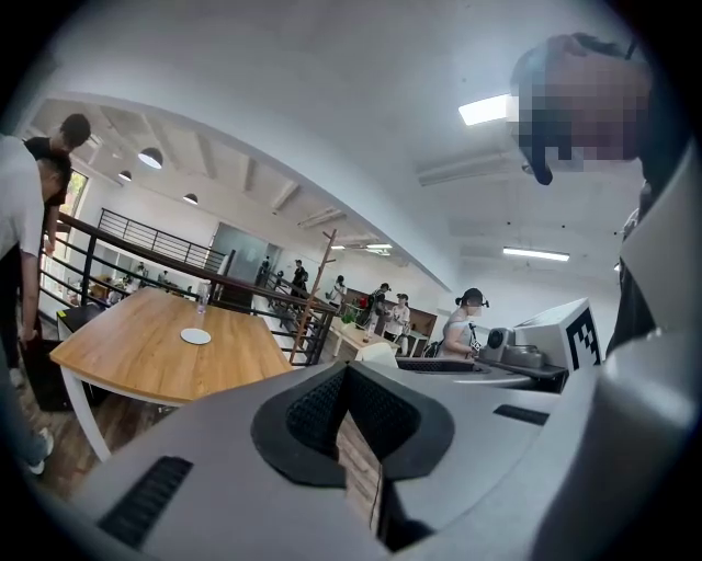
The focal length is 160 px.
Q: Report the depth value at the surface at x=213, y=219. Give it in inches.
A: about 188.9 in
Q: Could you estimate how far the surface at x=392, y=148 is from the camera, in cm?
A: about 202.2 cm
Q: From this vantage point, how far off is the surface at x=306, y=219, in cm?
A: about 574.0 cm
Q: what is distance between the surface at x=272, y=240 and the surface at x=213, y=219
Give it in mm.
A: about 2348 mm
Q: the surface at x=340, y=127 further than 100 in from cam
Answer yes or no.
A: no
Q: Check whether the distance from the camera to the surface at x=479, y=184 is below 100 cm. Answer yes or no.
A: no
